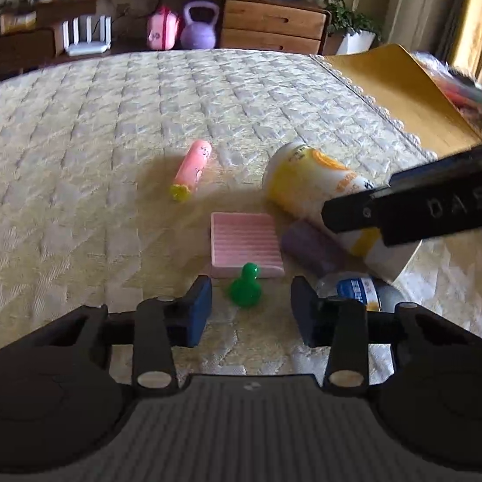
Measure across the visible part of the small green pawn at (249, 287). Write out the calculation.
True size ≈ 1.7 cm
Opposite edges: (236, 277), (261, 296)
Apparent size = √((261 − 236)² + (296 − 277)²) = 31 px
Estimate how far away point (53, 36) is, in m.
1.25
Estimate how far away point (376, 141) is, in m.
0.33
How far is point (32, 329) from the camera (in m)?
0.13
